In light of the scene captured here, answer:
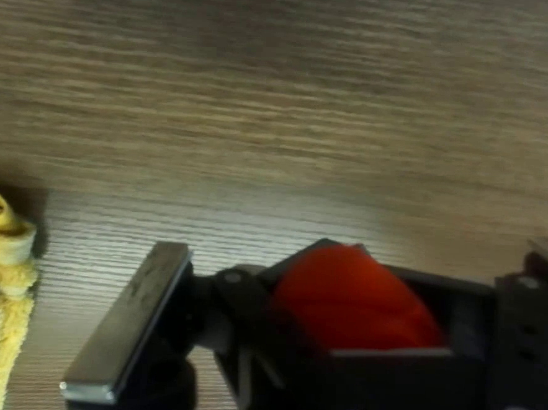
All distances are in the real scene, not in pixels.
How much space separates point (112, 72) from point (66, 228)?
0.235 feet

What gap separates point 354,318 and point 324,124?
0.08 meters

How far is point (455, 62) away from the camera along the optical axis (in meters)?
0.16

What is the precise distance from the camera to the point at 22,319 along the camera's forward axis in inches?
7.89

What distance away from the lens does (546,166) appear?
19.0 cm

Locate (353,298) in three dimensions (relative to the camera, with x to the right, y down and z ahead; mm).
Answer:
(19, 23, 111)

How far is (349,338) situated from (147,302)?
4.8 centimetres

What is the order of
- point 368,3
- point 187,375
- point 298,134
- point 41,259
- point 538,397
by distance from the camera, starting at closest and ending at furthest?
1. point 538,397
2. point 187,375
3. point 368,3
4. point 298,134
5. point 41,259

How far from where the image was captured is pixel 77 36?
0.14 m

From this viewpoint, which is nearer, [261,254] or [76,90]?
[76,90]

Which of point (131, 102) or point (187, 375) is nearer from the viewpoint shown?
point (187, 375)

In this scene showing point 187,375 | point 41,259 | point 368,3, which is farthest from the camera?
point 41,259

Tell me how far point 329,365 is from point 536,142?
146 mm

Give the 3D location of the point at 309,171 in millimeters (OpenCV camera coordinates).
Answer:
(14, -13, 179)

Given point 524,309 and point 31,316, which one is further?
point 31,316

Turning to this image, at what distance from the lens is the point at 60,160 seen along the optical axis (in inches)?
6.46

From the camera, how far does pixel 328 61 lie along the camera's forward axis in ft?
0.50

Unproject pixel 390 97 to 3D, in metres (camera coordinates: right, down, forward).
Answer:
(0.041, -0.038, 0.164)

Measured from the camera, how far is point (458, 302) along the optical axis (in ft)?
0.40

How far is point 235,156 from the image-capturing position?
6.73 inches

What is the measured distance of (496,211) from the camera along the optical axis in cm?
20.2

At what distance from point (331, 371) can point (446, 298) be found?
0.06 m

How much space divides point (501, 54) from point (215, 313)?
0.13 meters
